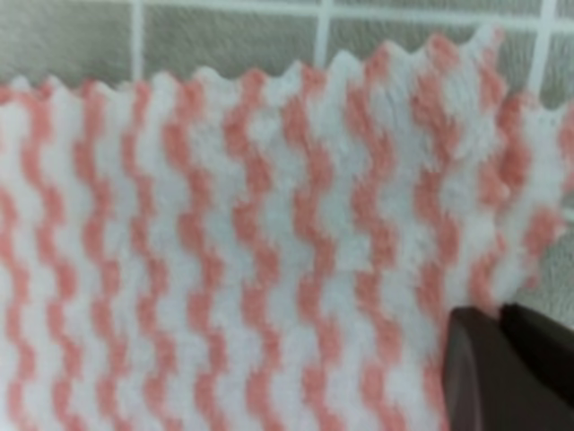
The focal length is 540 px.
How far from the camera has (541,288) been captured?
0.427ft

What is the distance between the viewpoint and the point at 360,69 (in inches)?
5.13

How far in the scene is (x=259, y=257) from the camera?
146 mm

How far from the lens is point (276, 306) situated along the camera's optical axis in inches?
5.75

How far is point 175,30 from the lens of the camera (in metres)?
0.136

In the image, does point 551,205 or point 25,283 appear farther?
point 25,283

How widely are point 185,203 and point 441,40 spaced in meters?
0.075

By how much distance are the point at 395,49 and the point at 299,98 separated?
26 mm

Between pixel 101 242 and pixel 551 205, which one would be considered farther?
pixel 101 242

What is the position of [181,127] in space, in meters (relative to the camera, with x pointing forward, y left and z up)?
(0.145, 0.025, 0.027)

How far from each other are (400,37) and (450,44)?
0.037ft

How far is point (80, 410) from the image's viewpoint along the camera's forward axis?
0.165 meters

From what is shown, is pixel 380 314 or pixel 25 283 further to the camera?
pixel 25 283

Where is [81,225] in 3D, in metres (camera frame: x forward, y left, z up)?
(0.158, 0.057, 0.002)

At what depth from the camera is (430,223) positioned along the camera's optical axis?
0.134m

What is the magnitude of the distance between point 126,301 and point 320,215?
62 millimetres

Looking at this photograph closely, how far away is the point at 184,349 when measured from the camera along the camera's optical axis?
0.503 feet

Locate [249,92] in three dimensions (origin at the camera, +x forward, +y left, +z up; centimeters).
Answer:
(13.9, 0.7, 3.5)

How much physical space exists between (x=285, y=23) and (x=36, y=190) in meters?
0.087

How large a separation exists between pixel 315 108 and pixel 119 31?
0.175 ft

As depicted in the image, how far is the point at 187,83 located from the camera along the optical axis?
0.142 metres
